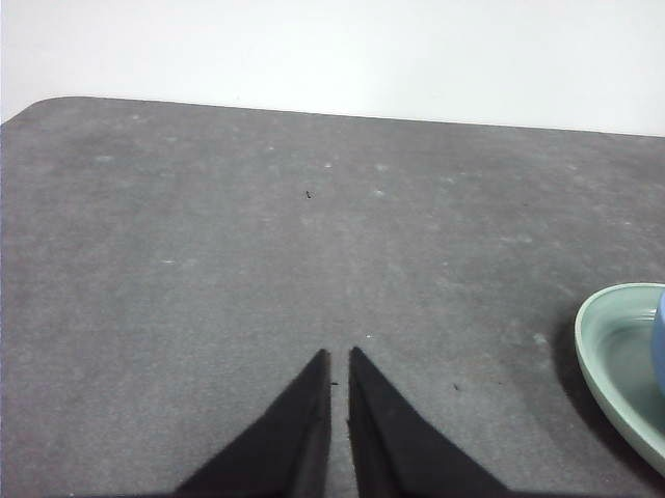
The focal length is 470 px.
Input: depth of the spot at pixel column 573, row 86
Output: 73.5 cm.
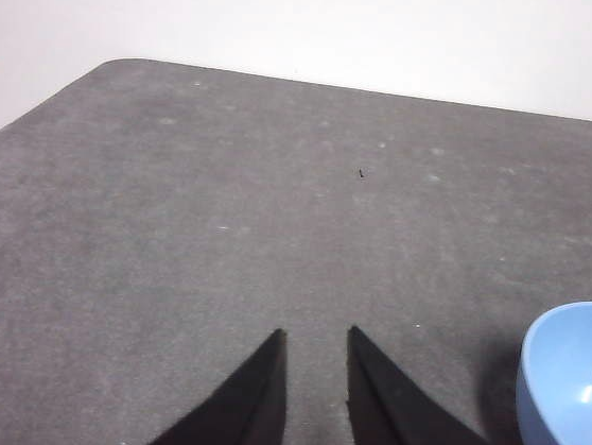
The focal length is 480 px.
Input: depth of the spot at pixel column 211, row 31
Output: 67.4 cm.
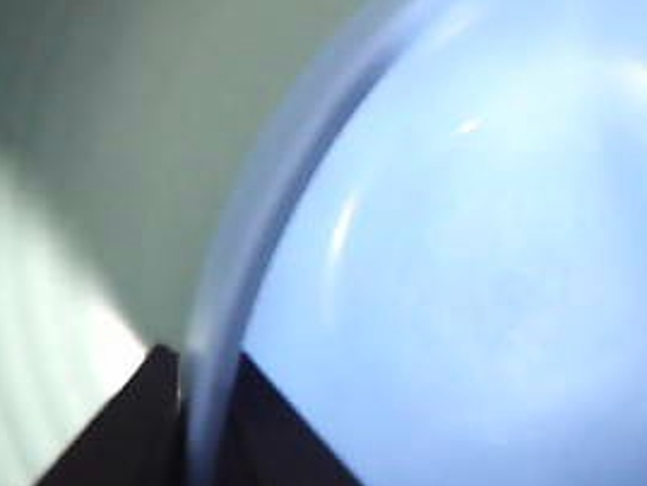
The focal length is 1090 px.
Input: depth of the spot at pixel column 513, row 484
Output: 18.4 cm.
